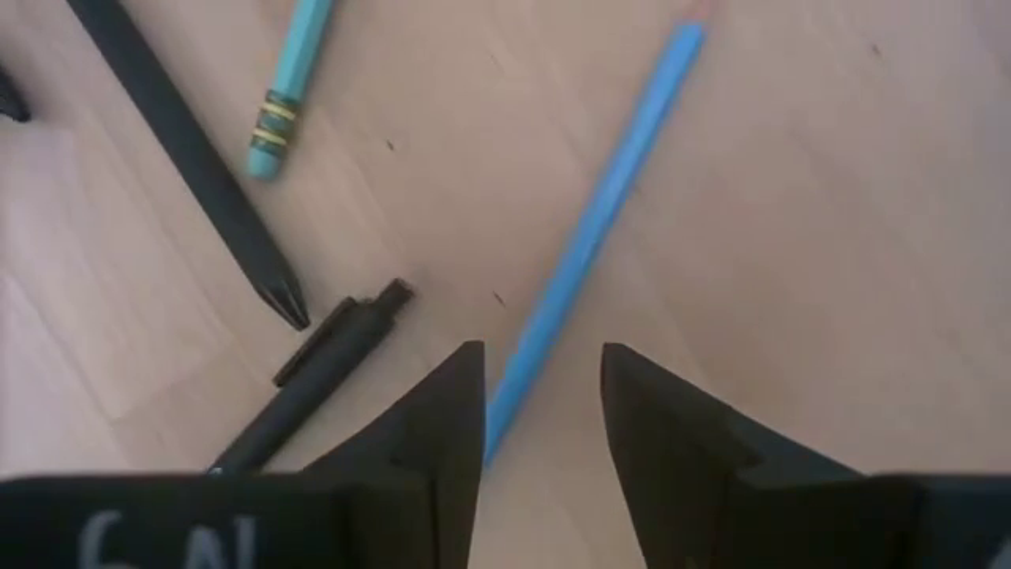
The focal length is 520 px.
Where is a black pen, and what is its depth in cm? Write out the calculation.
Location: (128, 54)
Edge pixels: (178, 169), (213, 147)
Apparent span = √((213 - 178)² + (169 - 147)²) = 41 px
Physical span ≈ 1.0 cm
Distance = focal length × physical span / apparent span = 520 × 1.0 / 41 = 12.7 cm
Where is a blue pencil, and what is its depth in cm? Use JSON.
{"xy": [686, 41], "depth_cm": 11.9}
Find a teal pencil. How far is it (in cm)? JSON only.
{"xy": [278, 111], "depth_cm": 12.4}
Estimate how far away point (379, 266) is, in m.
0.129
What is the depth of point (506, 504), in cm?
13.1
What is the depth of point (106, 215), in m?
0.133
